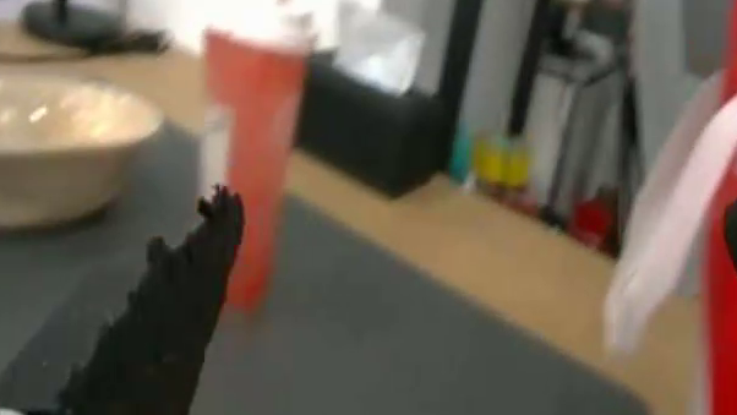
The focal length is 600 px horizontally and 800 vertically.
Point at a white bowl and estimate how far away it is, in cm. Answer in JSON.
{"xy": [12, 149], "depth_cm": 43.8}
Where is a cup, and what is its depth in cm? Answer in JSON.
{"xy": [254, 72], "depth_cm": 42.7}
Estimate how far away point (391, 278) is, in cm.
60.6
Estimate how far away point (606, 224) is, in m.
2.66
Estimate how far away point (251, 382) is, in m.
0.43
